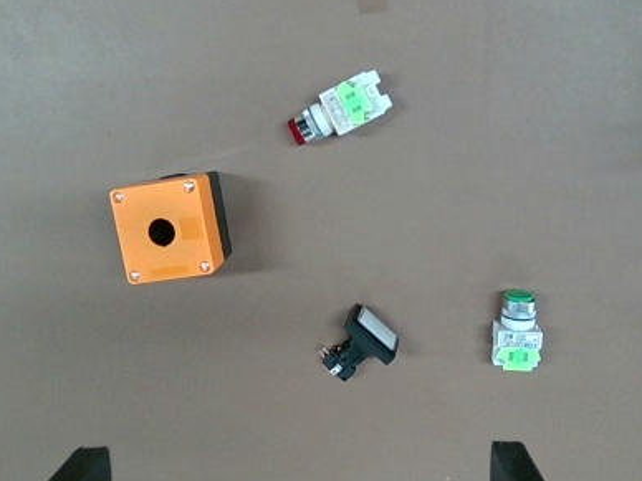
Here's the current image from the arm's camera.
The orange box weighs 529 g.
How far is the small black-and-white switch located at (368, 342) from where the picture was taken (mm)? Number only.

538

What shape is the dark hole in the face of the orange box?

Round

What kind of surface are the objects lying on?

A plain grey-brown flat surface

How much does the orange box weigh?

The orange box weighs 529 g.

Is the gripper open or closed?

It is open

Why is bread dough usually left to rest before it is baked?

Resting lets the yeast produce gas so that the dough rises.

